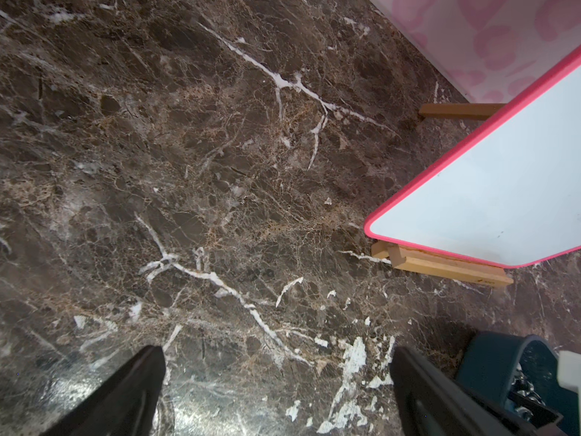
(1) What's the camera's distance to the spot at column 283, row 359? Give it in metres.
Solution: Its depth is about 0.261 metres.
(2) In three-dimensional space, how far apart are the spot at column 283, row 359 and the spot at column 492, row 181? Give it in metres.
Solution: ~0.239 metres
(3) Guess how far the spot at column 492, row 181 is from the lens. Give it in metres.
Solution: About 0.200 metres from the camera.
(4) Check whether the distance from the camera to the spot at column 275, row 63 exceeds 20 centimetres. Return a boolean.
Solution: True
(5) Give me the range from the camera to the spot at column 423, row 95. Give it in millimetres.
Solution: Roughly 395 millimetres.
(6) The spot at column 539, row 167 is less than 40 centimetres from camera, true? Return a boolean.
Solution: True
